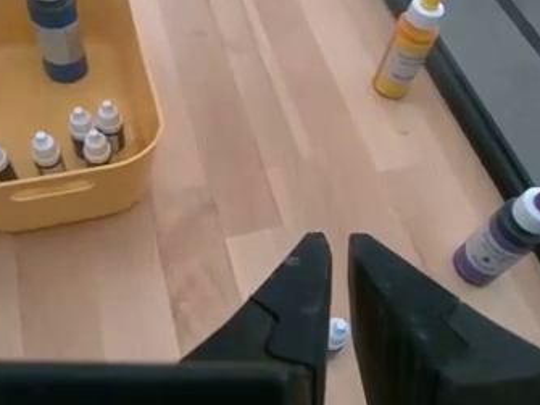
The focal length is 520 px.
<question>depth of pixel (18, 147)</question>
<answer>397 millimeters.</answer>
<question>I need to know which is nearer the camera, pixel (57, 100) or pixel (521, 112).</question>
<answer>Pixel (57, 100).</answer>
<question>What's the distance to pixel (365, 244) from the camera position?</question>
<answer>99 millimeters.</answer>
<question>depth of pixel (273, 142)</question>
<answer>439 millimeters.</answer>
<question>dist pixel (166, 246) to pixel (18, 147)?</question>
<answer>139 millimeters.</answer>
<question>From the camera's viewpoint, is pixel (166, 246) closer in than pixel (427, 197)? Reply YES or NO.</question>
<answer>YES.</answer>
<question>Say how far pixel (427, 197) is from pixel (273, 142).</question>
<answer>137 millimeters.</answer>
